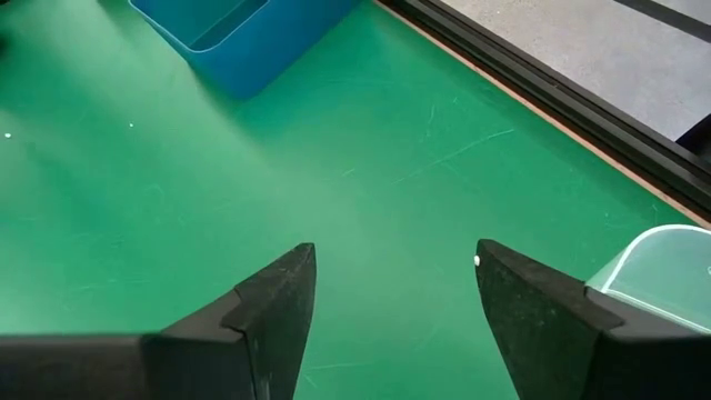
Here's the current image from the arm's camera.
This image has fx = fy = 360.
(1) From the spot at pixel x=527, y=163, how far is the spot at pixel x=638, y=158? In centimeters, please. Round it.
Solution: Straight line: 7 cm.
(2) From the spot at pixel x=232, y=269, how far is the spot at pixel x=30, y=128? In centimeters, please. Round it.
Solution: Straight line: 29 cm.
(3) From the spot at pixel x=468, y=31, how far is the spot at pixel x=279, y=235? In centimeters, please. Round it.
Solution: Straight line: 22 cm.
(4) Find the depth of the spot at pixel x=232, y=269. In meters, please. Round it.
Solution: Roughly 0.26 m.
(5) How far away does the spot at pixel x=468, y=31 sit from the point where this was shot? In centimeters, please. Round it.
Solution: 29 cm from the camera.
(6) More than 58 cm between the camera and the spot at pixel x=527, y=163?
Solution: Nope.
